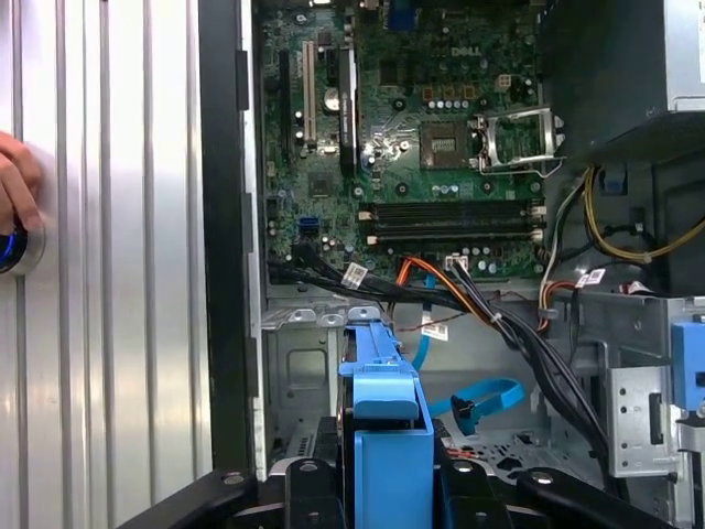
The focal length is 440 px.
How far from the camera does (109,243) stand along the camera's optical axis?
400 millimetres

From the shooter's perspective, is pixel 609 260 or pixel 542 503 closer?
pixel 542 503

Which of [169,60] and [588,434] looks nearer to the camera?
[588,434]

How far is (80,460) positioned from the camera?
39.7 cm

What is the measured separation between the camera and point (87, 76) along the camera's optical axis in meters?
0.401

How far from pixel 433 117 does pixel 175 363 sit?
321 mm

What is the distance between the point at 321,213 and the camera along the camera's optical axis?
38.2 cm

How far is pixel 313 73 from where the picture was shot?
14.57 inches

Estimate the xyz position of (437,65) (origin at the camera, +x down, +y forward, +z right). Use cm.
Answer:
(-18.0, 38.4, 7.8)

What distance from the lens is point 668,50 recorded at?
245 millimetres

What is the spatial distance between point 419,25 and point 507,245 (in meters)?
0.209

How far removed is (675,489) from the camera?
0.795 feet

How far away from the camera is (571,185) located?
0.393 metres

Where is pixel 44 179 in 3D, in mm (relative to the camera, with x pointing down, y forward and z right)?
(-84, 400, -283)

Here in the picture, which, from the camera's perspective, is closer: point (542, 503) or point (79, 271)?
point (542, 503)

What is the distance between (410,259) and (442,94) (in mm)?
152

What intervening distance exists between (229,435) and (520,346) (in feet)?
0.701

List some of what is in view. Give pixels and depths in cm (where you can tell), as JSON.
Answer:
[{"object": "slatted counter", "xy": [110, 276], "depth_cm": 40.0}, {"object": "looping blue cable", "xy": [485, 399]}]
